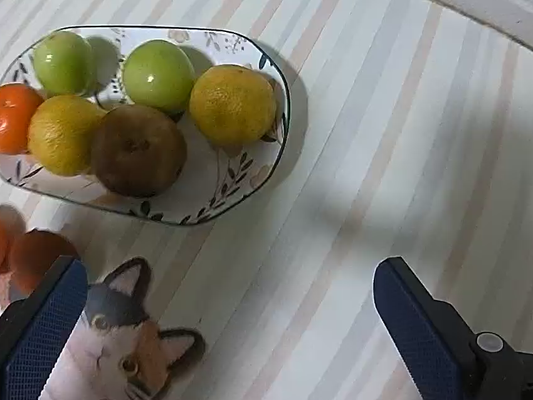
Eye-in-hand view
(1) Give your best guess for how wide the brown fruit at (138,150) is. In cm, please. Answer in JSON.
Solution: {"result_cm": 6.5}
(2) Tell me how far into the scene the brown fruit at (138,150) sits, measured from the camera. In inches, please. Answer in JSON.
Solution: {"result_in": 9.5}
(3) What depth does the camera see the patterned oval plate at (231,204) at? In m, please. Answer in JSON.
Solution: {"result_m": 0.256}
